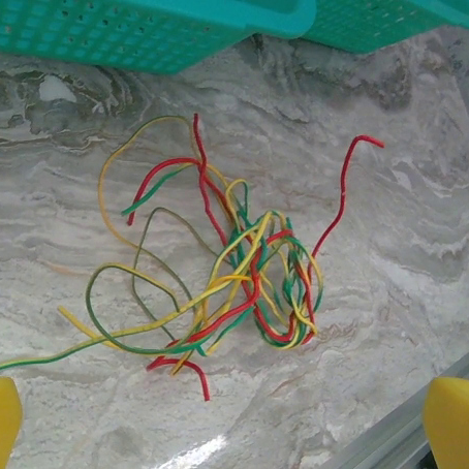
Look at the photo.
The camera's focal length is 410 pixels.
**How far does the TCP still need to travel forward to reach the level of the teal basket at pixel (162, 36) in centimetres?**
Approximately 18.6 cm

**Figure out whether the teal basket at pixel (162, 36) lies left or right of the hand.**
Left

